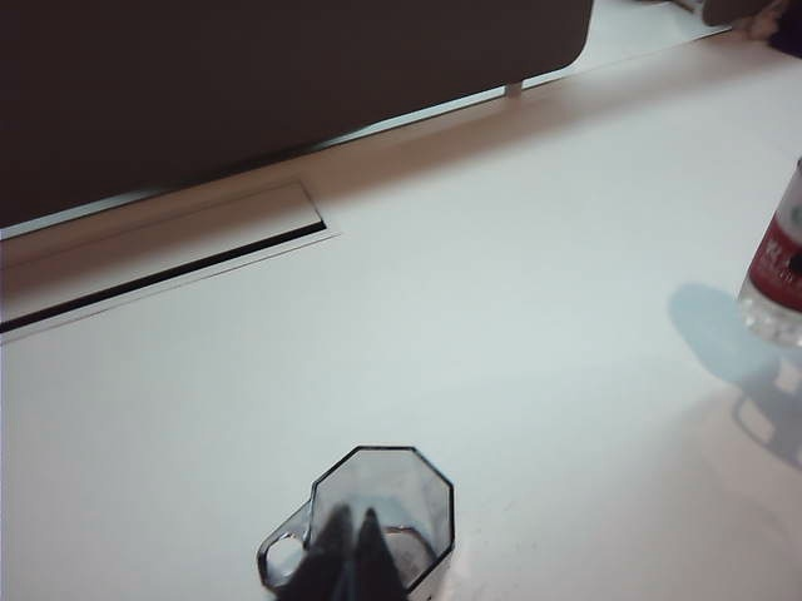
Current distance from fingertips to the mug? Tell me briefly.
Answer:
26.0 centimetres in a straight line.
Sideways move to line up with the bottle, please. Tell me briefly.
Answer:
I'd say 23.4 centimetres right.
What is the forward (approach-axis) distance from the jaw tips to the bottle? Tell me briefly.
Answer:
25.6 centimetres along the approach axis.
